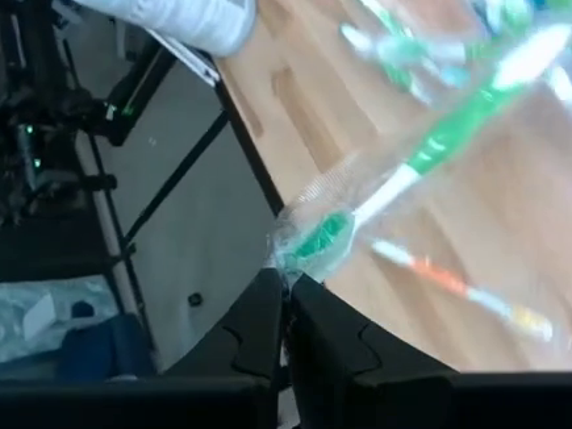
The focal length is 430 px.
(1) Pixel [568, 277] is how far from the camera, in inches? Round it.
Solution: 13 inches.
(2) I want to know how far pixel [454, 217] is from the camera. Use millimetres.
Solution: 390 millimetres.
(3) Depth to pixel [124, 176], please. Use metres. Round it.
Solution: 2.46 metres.
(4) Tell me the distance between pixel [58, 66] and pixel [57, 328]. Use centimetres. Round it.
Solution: 109 centimetres.
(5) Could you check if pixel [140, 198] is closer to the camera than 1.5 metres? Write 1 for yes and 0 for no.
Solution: 0
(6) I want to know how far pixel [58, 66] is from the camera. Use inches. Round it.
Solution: 27 inches.
